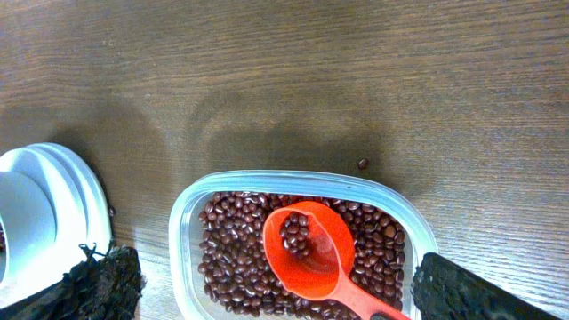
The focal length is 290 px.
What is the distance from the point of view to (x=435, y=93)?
195 mm

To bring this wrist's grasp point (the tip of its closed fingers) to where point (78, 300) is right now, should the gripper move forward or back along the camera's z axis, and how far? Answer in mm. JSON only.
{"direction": "back", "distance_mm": 28}

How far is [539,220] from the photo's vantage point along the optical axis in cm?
18.3

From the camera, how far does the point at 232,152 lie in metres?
0.255

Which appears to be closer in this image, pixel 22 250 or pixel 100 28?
pixel 22 250

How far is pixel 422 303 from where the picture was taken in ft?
0.302

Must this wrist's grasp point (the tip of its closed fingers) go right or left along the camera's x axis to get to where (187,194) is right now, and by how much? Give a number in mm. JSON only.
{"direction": "left", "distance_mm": 60}

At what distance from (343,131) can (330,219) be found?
0.079m

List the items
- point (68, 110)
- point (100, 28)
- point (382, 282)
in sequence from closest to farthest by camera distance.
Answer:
point (382, 282) < point (100, 28) < point (68, 110)

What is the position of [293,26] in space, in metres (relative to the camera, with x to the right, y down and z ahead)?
(0.009, -0.104, 0.224)

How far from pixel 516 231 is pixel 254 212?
0.568 feet

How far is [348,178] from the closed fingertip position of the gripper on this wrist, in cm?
7.2

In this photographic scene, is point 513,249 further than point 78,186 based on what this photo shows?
No

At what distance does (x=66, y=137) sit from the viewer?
329mm

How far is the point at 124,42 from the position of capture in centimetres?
28.4

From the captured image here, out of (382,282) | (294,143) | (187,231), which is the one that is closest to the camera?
(382,282)

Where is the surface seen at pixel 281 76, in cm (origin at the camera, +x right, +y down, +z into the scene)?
(0.0, -6.7, 23.2)

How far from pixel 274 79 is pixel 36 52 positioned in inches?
11.78

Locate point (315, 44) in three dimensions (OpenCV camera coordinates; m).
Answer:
(0.025, -0.088, 0.220)

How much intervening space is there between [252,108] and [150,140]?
0.383 feet

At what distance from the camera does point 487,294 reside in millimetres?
65

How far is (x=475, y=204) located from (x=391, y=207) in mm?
94

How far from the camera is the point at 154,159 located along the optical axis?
11.32 inches

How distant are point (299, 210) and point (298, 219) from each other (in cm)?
2.8

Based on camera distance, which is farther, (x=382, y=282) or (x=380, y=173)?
(x=380, y=173)

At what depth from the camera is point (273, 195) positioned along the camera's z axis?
0.190 metres

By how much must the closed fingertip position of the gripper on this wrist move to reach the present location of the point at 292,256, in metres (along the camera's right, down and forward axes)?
(0.007, 0.031, 0.102)
